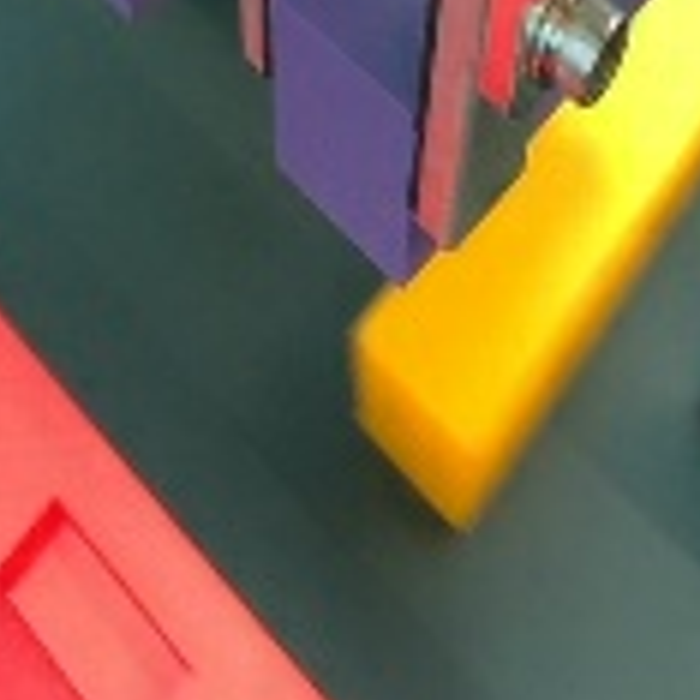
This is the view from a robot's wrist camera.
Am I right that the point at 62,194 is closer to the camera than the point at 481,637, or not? No.
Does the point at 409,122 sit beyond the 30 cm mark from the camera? No.
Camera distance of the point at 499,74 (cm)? Maybe 11.7 cm.
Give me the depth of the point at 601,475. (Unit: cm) Maybe 25.3 cm.
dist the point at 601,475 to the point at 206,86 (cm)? Just about 15.3 cm.
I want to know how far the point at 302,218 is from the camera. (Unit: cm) Approximately 28.4 cm.
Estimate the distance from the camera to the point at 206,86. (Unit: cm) It's roughly 30.3 cm from the lens.
